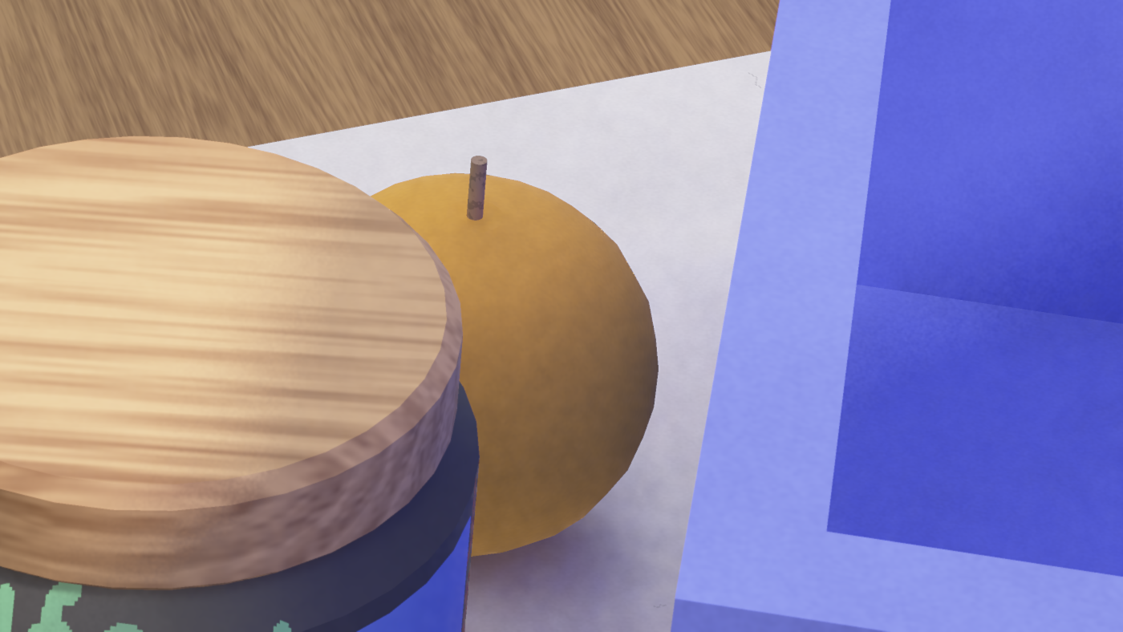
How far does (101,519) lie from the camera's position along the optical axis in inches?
14.08

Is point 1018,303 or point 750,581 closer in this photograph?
point 750,581

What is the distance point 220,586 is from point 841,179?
9.5 cm

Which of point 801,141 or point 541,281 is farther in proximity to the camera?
point 541,281

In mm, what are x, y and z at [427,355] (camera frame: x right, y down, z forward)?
(-15, 5, 380)

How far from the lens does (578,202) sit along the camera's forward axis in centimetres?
61.1

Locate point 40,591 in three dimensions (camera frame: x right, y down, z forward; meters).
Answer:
(-0.058, 0.030, 0.366)

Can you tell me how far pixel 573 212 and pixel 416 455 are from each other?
0.144 m

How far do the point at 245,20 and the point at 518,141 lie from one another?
1.850 m

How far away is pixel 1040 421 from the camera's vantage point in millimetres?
563

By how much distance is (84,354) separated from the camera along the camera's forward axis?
375 millimetres

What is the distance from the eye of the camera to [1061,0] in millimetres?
553

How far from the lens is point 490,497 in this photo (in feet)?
1.635

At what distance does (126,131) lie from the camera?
2.320 meters

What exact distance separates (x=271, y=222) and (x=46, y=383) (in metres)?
0.041

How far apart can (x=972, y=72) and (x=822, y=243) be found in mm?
266

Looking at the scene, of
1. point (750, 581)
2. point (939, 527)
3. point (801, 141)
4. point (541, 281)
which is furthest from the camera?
point (939, 527)

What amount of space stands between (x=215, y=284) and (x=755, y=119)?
26.5 centimetres

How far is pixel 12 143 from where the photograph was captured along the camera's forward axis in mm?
2297

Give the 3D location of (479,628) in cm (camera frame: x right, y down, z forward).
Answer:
(-1.3, 4.8, 51.4)

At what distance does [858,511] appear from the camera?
0.540m

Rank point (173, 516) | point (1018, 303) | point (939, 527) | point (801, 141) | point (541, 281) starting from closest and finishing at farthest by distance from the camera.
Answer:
point (801, 141), point (173, 516), point (541, 281), point (939, 527), point (1018, 303)

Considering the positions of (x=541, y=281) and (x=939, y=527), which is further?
(x=939, y=527)
